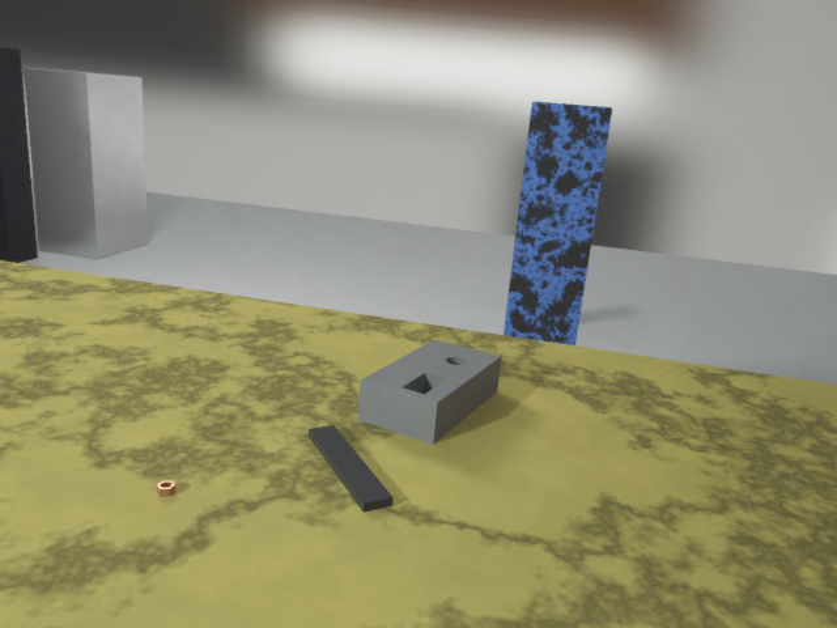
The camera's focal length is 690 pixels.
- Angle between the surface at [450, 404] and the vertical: 0°
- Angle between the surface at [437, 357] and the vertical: 90°
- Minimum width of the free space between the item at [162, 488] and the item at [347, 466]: 9.8 centimetres
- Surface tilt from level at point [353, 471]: 0°
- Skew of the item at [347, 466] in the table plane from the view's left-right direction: 63°
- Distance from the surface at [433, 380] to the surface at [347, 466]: 11.8 centimetres
